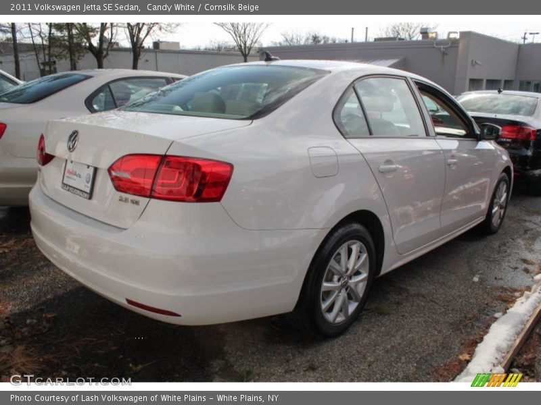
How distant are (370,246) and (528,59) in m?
33.3

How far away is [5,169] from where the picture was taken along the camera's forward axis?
4.12 metres

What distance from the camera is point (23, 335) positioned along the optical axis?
2.76 m

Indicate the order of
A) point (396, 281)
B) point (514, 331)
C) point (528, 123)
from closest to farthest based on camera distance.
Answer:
point (514, 331)
point (396, 281)
point (528, 123)

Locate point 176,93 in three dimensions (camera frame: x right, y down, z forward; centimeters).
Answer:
(-63, -73, 315)

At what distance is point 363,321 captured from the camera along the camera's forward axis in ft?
10.2

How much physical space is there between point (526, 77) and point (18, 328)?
34.4 metres

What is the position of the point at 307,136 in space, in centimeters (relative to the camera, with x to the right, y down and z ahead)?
(20, -36, 255)

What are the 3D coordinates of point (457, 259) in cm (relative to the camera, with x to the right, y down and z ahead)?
(173, 53, 434)

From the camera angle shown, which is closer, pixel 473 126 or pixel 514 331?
pixel 514 331

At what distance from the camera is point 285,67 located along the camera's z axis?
10.4 feet

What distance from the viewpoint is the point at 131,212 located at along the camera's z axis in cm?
220

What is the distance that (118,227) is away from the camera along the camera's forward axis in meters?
2.24

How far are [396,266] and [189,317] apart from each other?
68.7 inches

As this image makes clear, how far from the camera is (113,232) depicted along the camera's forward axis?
7.34 feet

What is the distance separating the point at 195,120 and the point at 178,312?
3.33ft

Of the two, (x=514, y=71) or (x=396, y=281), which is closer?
(x=396, y=281)

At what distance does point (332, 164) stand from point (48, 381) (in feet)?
6.05

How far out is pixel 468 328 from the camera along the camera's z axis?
3.08 m

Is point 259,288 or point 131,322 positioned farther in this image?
point 131,322

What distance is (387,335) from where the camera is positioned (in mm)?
2951

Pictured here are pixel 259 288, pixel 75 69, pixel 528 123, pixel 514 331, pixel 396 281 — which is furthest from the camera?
pixel 75 69

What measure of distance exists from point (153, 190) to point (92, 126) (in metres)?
0.63
